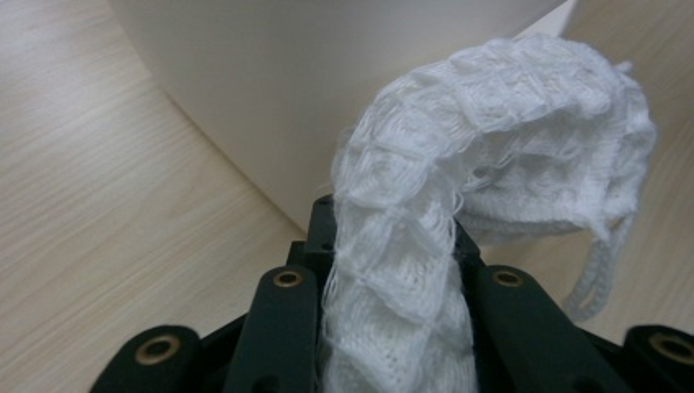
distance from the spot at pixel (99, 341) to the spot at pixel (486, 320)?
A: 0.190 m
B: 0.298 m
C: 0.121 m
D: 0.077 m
A: 0.190 m

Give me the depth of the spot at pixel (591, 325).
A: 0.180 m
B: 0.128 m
A: 0.180 m

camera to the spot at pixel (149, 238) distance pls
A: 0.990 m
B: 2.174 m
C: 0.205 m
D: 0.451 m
C: 0.205 m

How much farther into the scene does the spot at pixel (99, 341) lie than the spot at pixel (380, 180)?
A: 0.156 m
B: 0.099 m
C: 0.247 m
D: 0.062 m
B: 0.099 m

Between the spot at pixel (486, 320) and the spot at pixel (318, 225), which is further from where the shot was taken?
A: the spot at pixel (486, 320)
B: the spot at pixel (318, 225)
B: the spot at pixel (318, 225)

